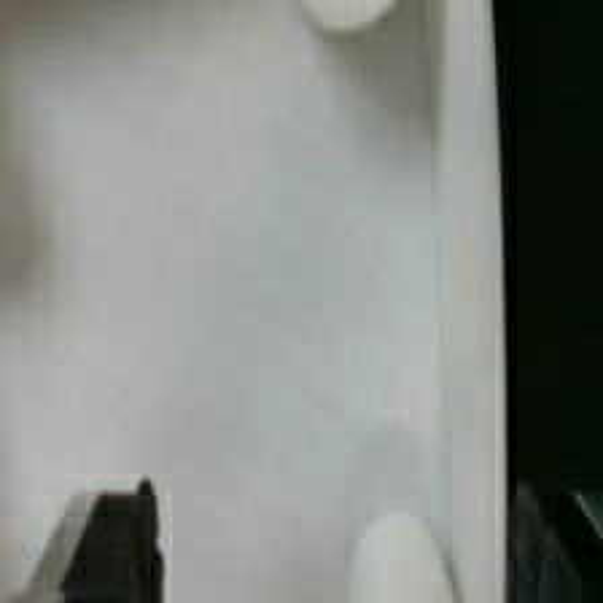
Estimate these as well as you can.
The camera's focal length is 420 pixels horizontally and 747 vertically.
the depth at the spot at (292, 25)? Use m. Return JSON. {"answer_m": 0.113}
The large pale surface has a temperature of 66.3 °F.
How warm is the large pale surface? 66.3 °F
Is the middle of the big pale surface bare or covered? Bare
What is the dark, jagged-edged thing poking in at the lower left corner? It looks like one of the gripper's fingers.
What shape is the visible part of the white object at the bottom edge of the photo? It is a smooth, rounded dome, like the end of an egg.
What's the z-distance of the spot near (545, 216) from the camera? Use m. Return JSON. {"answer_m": 0.125}
Which of the two, the spot at (60, 160) or the spot at (362, 539), is further from the camera? Return JSON. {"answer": "spot at (362, 539)"}
